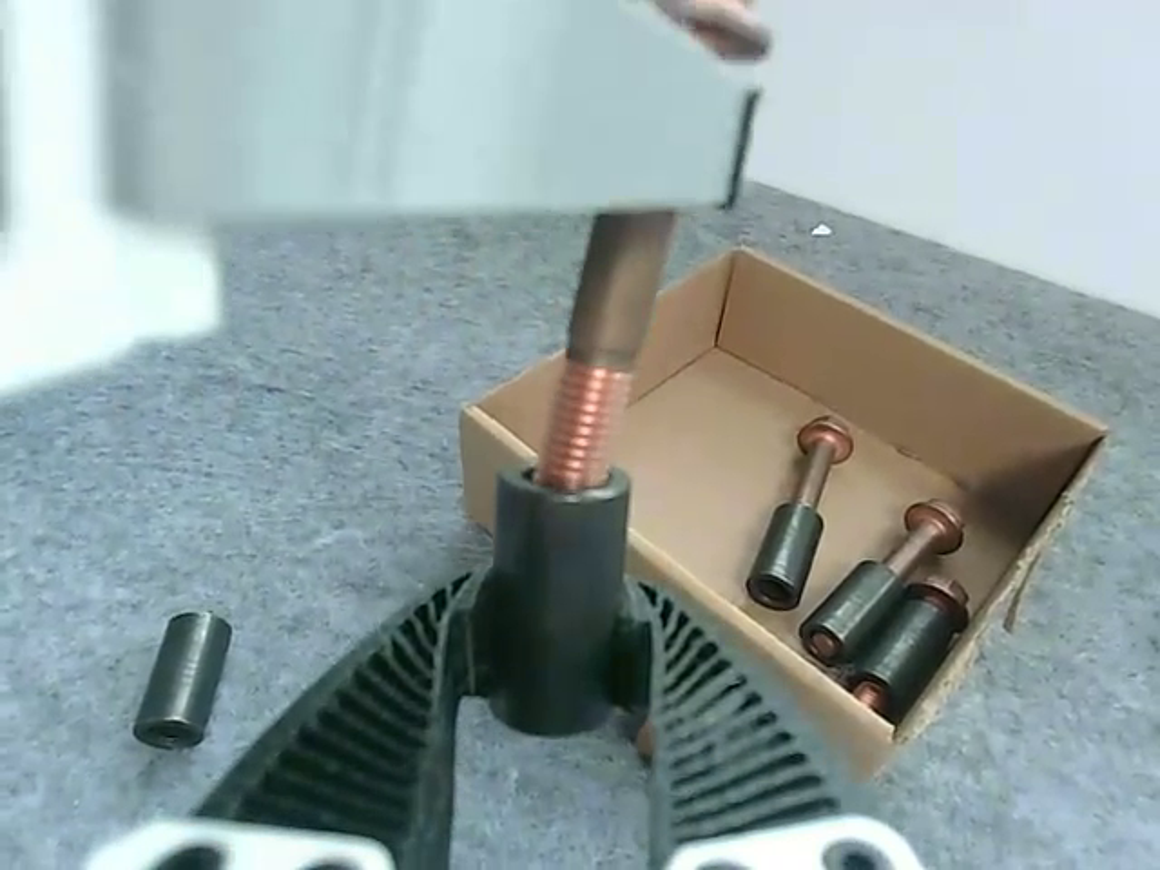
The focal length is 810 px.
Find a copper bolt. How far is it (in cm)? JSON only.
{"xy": [932, 521], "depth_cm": 27.8}
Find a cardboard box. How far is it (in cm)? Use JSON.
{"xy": [754, 352], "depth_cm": 34.9}
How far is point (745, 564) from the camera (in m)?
0.28
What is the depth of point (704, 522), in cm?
28.9
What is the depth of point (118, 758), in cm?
22.0
